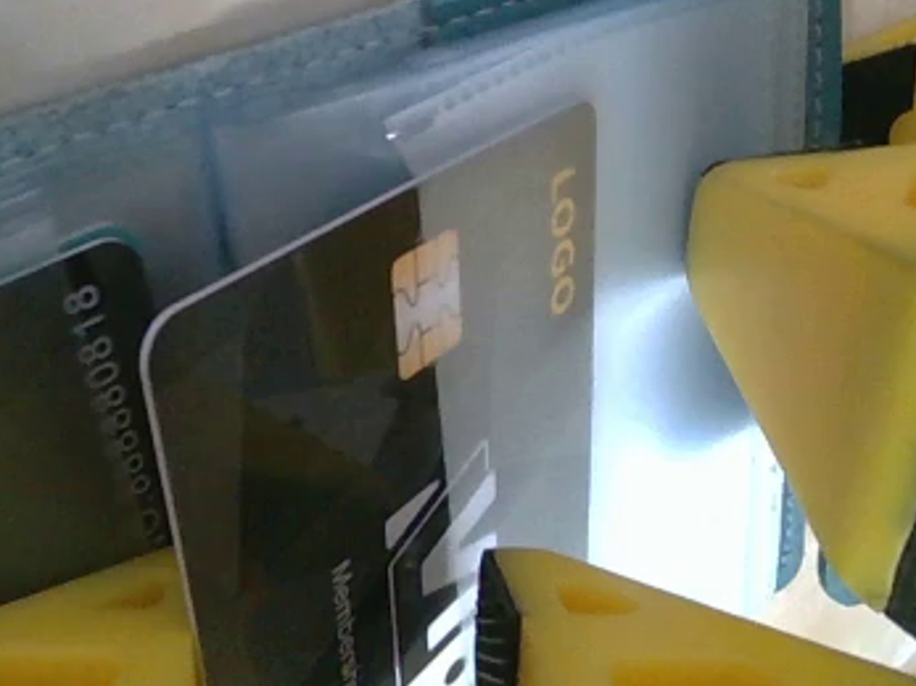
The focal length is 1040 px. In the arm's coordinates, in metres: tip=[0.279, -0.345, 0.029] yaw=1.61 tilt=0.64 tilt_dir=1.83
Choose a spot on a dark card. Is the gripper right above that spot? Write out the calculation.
Dark card: pixel (323, 368)
Where the gripper would land: (366, 596)
Error right in the image ≈ -0.007 m
Error up in the image ≈ 0.026 m
Image right, in the arm's axes = (cos(yaw), sin(yaw)) = (cos(1.61), sin(1.61)) = (-0.039, 0.999)
Image up, in the arm's axes = (-sin(yaw), cos(yaw)) = (-0.999, -0.039)
Move = error right · image right + error up · image up = -0.007 · (-0.039, 0.999) + 0.026 · (-0.999, -0.039) = (-0.026, -0.008) m
Target = tip + move = (0.279, -0.345) + (-0.026, -0.008) = (0.253, -0.353) m
Length of the move = √((-0.026)² + (-0.008)²) = 0.027 m
Lined up (within 0.02 m)? 0.027 ≥ 0.02, so no
